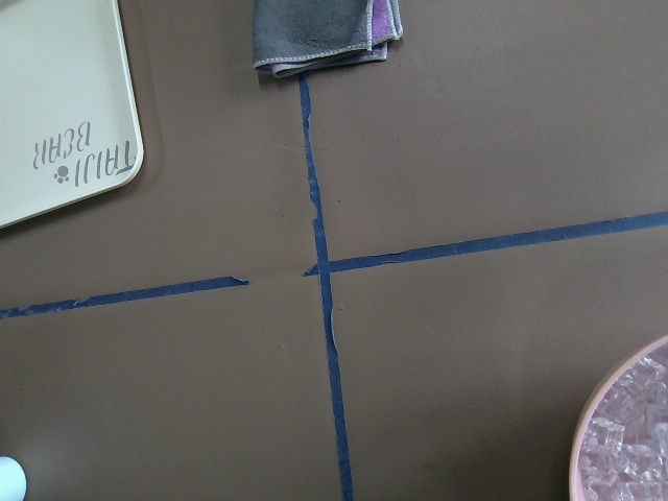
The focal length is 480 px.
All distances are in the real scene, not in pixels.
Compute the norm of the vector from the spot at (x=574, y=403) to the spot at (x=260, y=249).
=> 0.289 m
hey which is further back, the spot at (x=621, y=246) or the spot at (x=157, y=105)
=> The spot at (x=157, y=105)
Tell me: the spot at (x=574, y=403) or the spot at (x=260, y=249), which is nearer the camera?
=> The spot at (x=574, y=403)
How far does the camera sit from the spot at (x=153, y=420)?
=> 0.468 m
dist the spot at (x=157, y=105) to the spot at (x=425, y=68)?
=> 0.272 m
